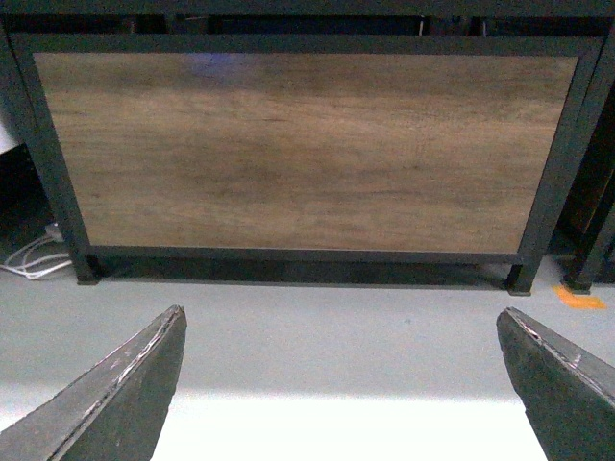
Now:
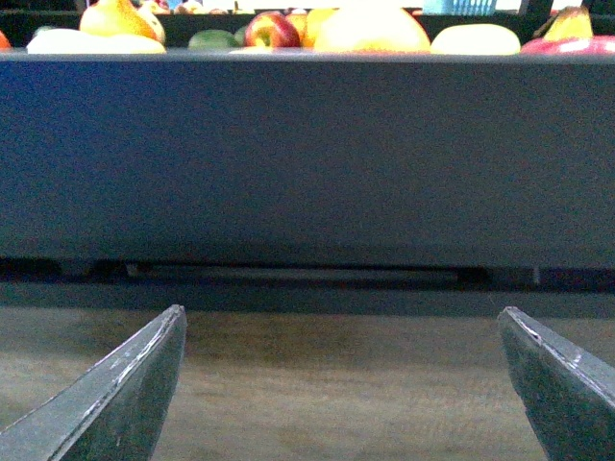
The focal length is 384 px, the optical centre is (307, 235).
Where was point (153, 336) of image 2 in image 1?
on the gripper
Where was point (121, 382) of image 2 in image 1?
on the gripper
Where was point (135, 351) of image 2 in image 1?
on the gripper
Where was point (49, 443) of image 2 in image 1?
on the gripper
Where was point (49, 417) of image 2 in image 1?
on the gripper
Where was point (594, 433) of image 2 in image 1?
on the gripper
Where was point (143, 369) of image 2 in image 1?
on the gripper
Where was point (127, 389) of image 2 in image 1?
on the gripper
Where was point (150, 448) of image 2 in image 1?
on the gripper
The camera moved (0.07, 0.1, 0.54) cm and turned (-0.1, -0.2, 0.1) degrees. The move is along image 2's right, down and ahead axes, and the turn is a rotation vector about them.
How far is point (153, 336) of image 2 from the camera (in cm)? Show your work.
In image 1: it moves with the camera, so can't triangulate
Estimated depth ≈ 8.3 cm
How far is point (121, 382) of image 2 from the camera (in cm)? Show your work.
In image 1: it moves with the camera, so can't triangulate
Estimated depth ≈ 7.1 cm
